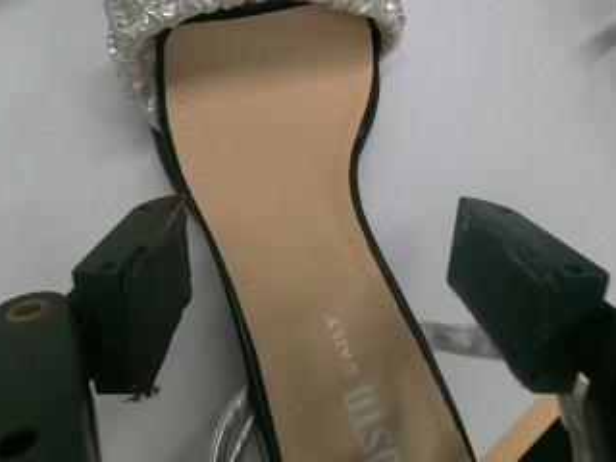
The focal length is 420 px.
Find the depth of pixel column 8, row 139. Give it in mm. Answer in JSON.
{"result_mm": 135}

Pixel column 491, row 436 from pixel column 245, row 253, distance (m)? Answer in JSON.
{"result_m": 0.130}

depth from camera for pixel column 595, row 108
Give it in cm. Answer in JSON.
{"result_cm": 20.6}

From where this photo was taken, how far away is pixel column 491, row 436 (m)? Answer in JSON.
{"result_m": 0.171}

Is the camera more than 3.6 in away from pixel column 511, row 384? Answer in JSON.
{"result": true}

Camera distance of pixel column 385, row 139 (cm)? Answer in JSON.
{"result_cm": 17.2}

